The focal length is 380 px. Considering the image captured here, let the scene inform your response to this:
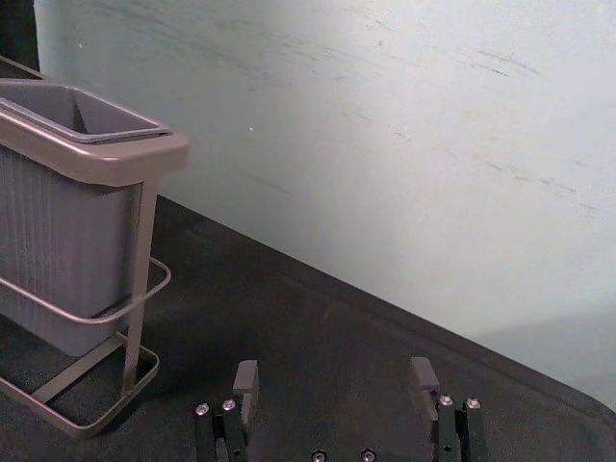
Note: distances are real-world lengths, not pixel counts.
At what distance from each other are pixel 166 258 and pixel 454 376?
0.294m

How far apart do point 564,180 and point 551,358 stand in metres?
0.335

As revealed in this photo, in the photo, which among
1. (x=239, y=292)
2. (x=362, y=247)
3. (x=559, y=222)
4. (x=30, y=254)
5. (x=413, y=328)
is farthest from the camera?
(x=362, y=247)

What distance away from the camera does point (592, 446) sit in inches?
12.75

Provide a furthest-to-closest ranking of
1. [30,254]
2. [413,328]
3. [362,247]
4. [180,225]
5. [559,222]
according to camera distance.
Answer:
1. [362,247]
2. [559,222]
3. [180,225]
4. [413,328]
5. [30,254]

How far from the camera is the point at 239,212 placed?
79.1 centimetres

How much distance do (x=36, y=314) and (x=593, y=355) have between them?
816 mm

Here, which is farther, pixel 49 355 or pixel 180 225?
pixel 180 225

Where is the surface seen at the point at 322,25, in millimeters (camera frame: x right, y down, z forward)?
(25, -334, 609)

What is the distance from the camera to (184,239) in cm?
40.3

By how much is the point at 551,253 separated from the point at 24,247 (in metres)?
0.697

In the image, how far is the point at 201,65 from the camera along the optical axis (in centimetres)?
70.1

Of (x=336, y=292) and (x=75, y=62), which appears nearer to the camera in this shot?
(x=336, y=292)

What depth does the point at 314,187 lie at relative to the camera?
2.352 feet

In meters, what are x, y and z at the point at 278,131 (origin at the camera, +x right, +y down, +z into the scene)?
(-0.053, -0.185, 0.698)

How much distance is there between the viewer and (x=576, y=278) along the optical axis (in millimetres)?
623

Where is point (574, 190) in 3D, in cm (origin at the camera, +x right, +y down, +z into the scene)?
(41.0, -6.4, 57.8)

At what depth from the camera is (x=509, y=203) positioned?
614mm

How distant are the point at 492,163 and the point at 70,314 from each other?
609 millimetres

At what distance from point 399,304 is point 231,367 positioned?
1.730 feet

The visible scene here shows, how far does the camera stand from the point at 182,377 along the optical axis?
261 mm

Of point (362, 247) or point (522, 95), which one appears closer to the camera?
point (522, 95)

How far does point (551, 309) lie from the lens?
0.656 meters
